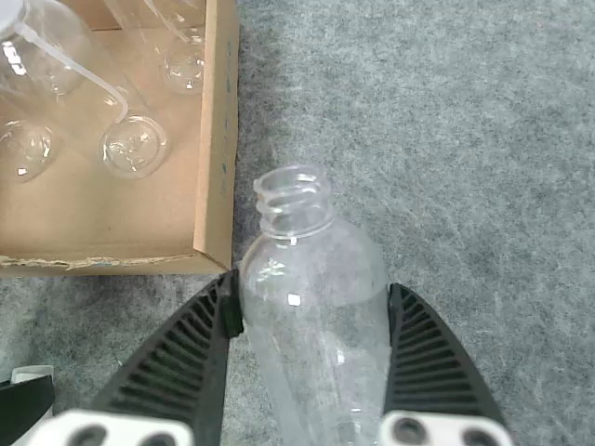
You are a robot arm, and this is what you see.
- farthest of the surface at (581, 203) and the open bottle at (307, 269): The surface at (581, 203).
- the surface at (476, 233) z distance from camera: 223 mm.
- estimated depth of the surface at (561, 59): 252 mm.
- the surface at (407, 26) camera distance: 266 mm.
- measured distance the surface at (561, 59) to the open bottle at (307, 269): 224 mm.
